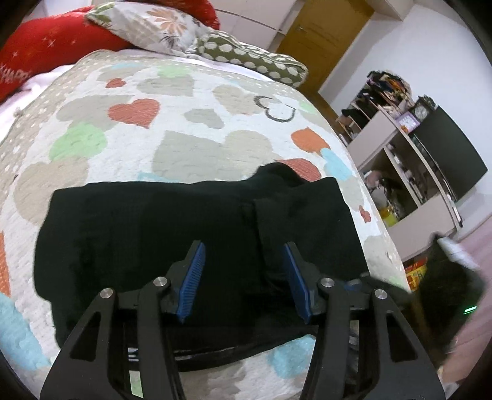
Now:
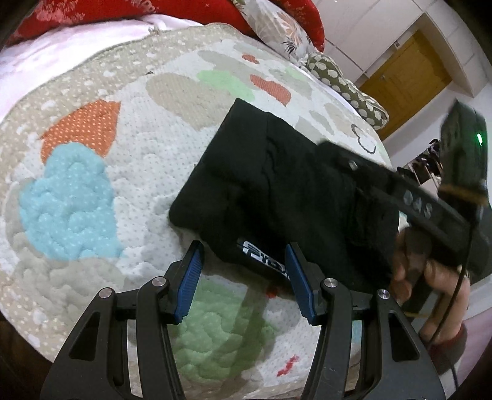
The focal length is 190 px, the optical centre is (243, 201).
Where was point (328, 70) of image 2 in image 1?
[220, 46]
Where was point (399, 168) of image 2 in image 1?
[343, 111]
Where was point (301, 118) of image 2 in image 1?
[168, 132]
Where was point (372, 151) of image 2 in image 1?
[289, 118]
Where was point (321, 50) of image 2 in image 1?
[216, 26]
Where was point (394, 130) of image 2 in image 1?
[328, 75]
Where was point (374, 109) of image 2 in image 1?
[286, 67]
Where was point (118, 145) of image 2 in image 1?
[14, 280]
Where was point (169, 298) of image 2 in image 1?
on the gripper
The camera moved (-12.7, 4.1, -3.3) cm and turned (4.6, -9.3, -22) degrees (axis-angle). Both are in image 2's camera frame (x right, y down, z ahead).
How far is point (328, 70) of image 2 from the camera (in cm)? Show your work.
Match in image 1: (220, 46)
Lens distortion: too large to triangulate
Estimated depth ~ 52.7 cm
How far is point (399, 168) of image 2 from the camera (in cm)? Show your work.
Match in image 1: (343, 111)
Lens distortion: too large to triangulate
Estimated depth ~ 173.3 cm
